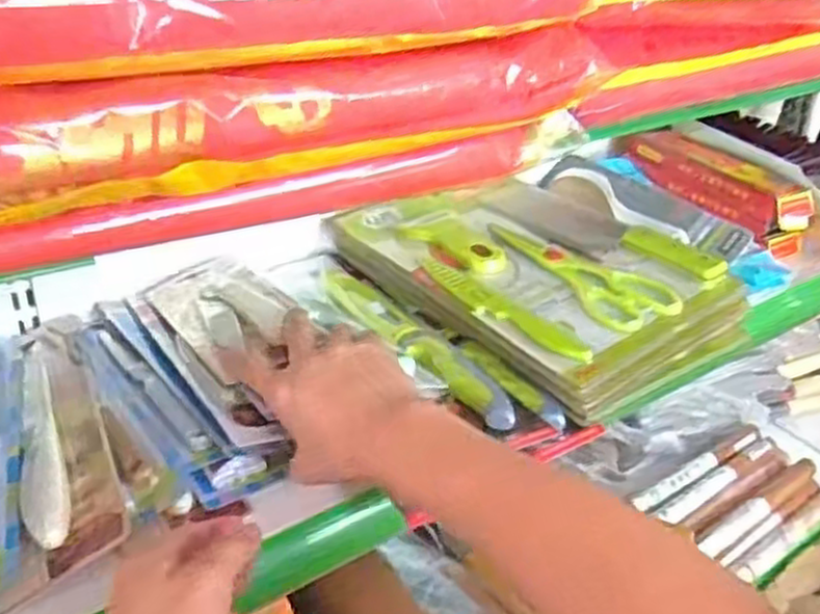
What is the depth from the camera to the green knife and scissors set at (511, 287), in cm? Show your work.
Opposite edges: (326, 223), (746, 308)
True span across the line of sight ≈ 39.3 cm
Span in the image = √((746 - 326)² + (308 - 223)²) = 429 px
Focal length ≈ 800 px
Distance from the camera = focal length × true span / span in the image = 800 × 39.3 / 429 = 73.3 cm
